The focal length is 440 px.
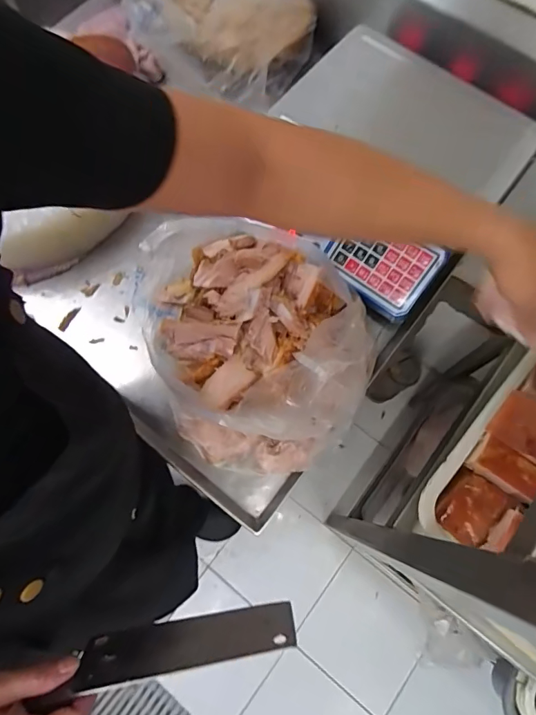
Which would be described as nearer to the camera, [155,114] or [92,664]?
[155,114]

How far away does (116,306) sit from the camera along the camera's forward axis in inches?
23.90

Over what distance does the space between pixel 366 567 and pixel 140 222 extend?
1.18 m

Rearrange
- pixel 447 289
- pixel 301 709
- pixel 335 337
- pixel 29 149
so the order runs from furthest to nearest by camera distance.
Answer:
1. pixel 301 709
2. pixel 447 289
3. pixel 335 337
4. pixel 29 149

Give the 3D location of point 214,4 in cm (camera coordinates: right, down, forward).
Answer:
(-9.0, -59.0, 73.1)

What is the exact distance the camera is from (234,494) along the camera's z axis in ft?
1.72

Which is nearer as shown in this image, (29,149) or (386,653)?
(29,149)

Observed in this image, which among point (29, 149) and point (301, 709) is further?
point (301, 709)

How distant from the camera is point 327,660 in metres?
1.23

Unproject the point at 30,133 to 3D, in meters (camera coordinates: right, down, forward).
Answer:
(-0.178, -0.167, 0.326)

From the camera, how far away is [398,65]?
61.5 cm

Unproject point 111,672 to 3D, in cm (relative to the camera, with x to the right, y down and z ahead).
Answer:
(-12.7, 25.6, 35.5)

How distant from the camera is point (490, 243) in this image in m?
0.38

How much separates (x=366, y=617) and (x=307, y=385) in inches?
44.94

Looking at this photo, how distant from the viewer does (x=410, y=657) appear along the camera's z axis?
1206 mm

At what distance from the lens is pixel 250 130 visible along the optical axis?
1.096 ft

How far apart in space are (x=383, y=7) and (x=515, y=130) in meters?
0.27

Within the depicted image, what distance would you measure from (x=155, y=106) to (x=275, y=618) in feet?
1.41

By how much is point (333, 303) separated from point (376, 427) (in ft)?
3.16

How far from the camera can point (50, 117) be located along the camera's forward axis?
1.026ft

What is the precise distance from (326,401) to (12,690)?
1.113 ft

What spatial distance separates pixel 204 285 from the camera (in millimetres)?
509

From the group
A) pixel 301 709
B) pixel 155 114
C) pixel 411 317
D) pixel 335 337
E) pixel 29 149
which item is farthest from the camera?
pixel 301 709
